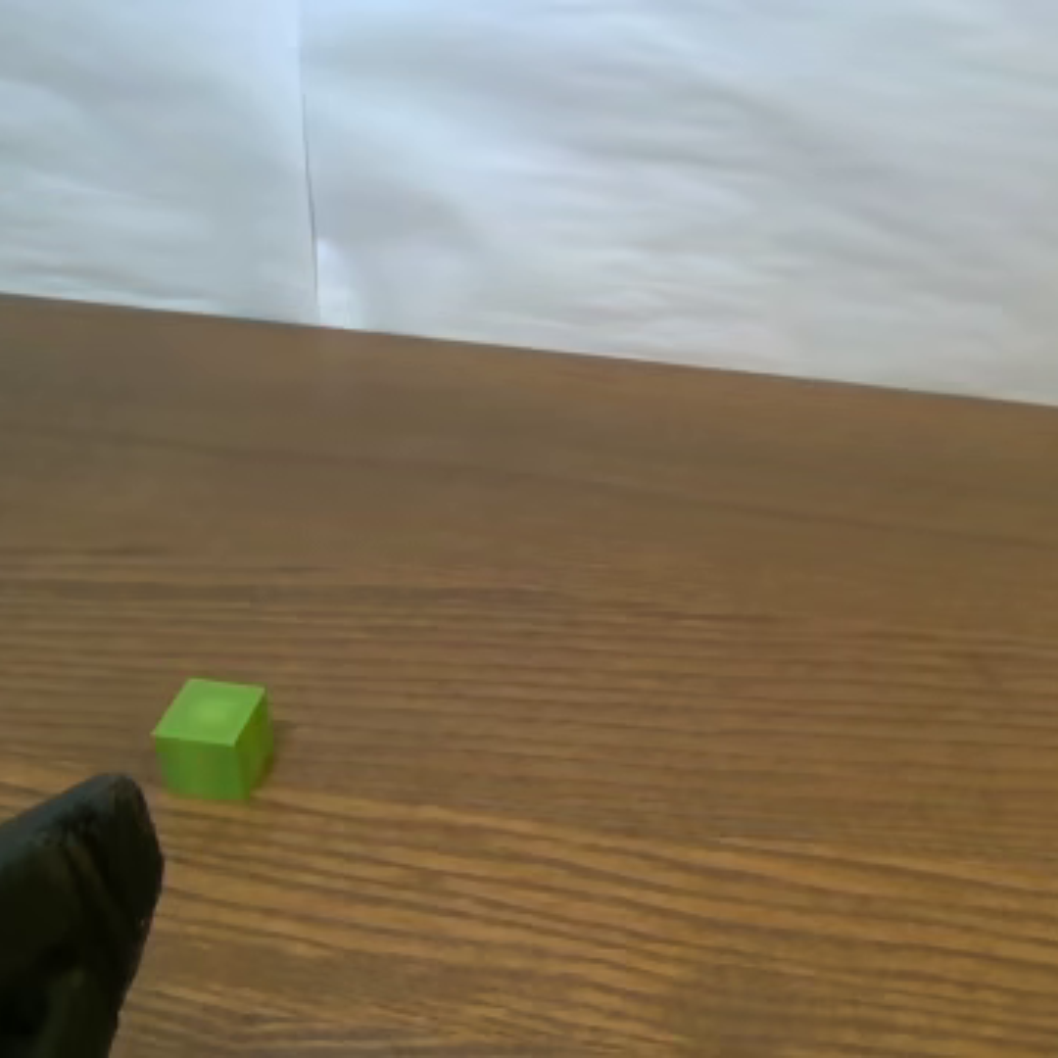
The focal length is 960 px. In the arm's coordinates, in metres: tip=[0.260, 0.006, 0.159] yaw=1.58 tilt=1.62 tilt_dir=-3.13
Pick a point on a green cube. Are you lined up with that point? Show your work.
Green cube: pixel (216, 736)
Where the gripper would land, going straight down: below the picture
Error right in the picture ≈ -0.125 m
Error up in the picture ≈ 0.142 m
Picture right, in the arm's axes = (cos(yaw), sin(yaw)) = (cos(1.58), sin(1.58)) = (-0.009, 1.000)
Picture up, in the arm's axes = (-sin(yaw), cos(yaw)) = (-1.000, -0.009)
Move = error right · picture right + error up · picture up = -0.125 · (-0.009, 1.000) + 0.142 · (-1.000, -0.009) = (-0.141, -0.126) m
New position = tip + move = (0.260, 0.006) + (-0.141, -0.126) = (0.119, -0.120) m
Distance to move = √((-0.141)² + (-0.126)²) = 0.189 m
Lined up (within 0.02 m)? 0.189 ≥ 0.02, so no
